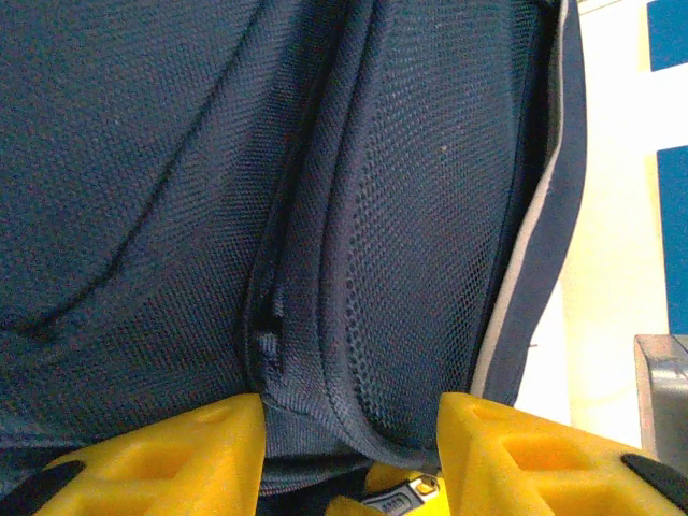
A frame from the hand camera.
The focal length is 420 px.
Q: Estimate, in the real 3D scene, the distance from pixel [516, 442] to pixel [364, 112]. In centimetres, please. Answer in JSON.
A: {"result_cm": 6.8}
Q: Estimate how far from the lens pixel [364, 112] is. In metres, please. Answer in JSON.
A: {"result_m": 0.087}
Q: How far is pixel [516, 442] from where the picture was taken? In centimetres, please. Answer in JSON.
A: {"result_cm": 7.1}
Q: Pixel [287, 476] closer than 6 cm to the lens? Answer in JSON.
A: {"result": false}
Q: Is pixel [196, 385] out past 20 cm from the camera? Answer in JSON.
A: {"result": false}
